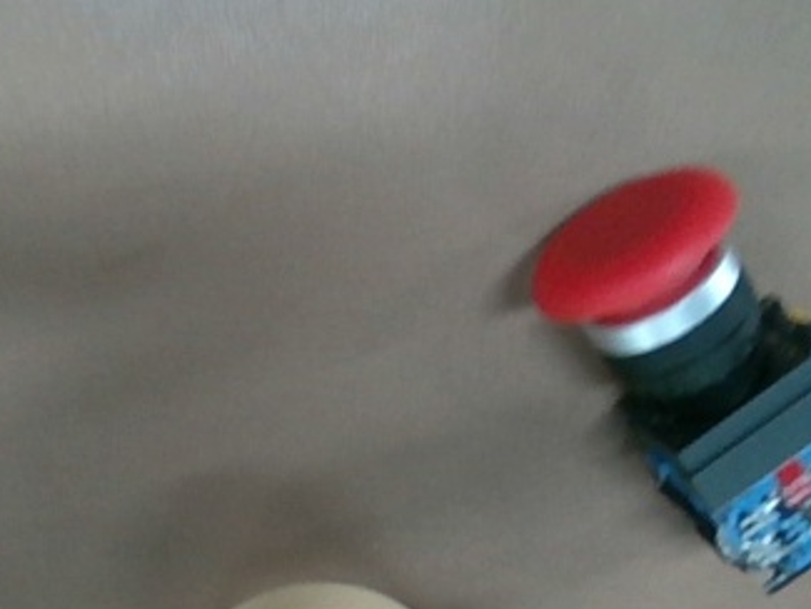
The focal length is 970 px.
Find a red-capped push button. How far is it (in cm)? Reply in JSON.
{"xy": [625, 260], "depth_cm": 16.2}
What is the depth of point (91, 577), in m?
0.20
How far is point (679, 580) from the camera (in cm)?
21.8
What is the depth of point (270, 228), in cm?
18.2
